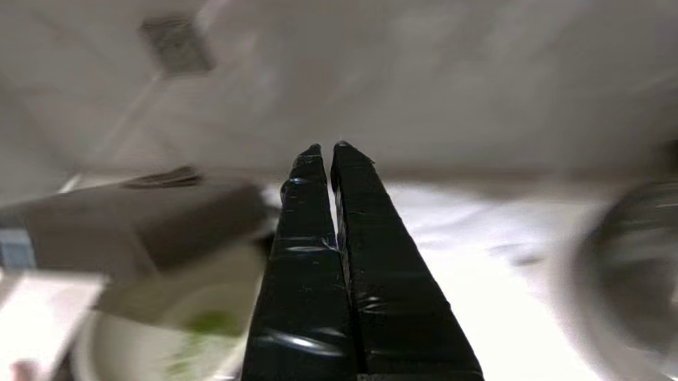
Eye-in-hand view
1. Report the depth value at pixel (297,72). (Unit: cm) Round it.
around 62 cm
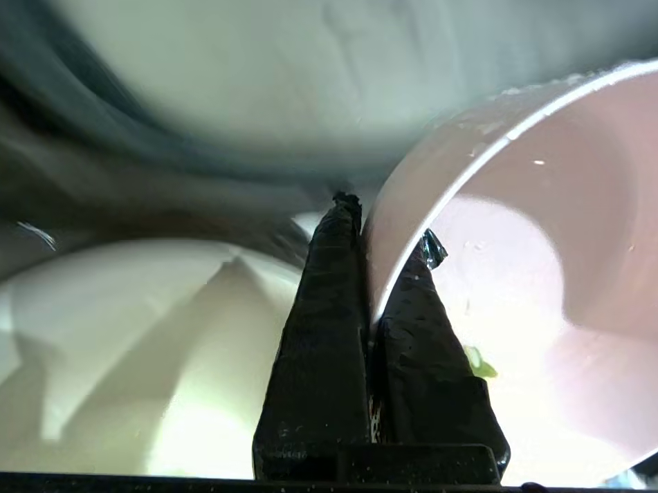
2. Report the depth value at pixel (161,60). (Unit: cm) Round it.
around 33 cm
